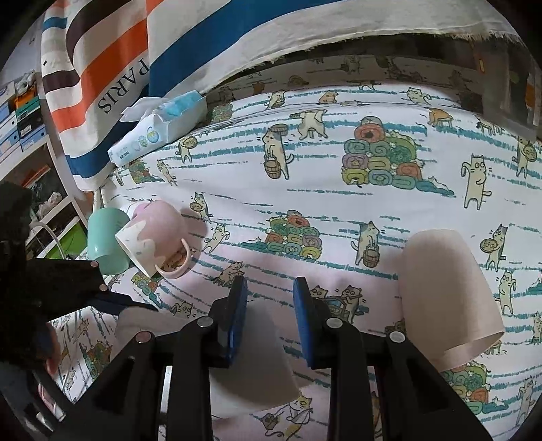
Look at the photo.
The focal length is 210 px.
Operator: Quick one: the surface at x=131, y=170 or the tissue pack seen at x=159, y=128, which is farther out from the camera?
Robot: the surface at x=131, y=170
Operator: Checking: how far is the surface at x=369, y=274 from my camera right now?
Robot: 197 millimeters
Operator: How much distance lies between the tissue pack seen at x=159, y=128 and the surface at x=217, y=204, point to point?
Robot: 146 millimeters
